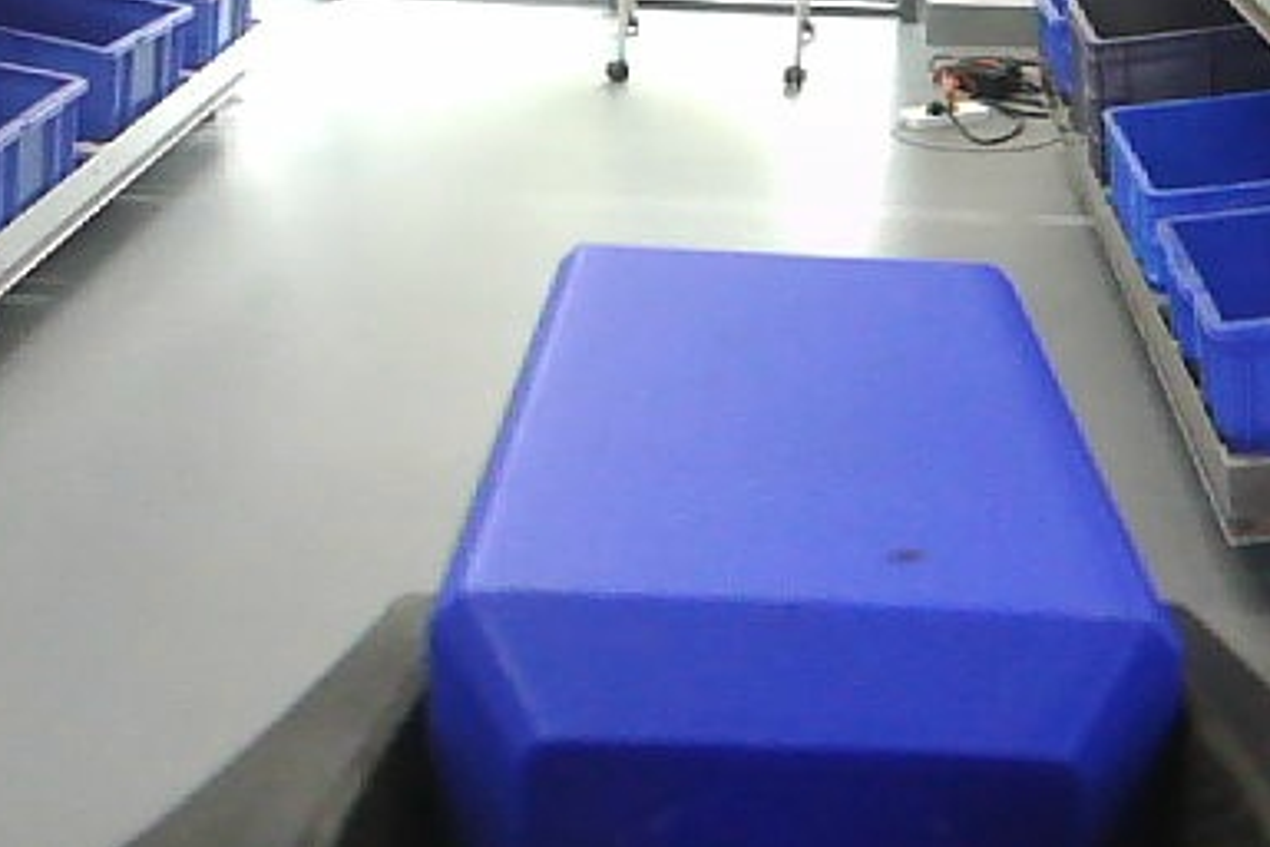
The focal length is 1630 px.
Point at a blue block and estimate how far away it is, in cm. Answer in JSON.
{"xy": [759, 646], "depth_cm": 9.5}
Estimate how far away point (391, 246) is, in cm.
297.9
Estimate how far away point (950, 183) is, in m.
3.376
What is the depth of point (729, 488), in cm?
11.1
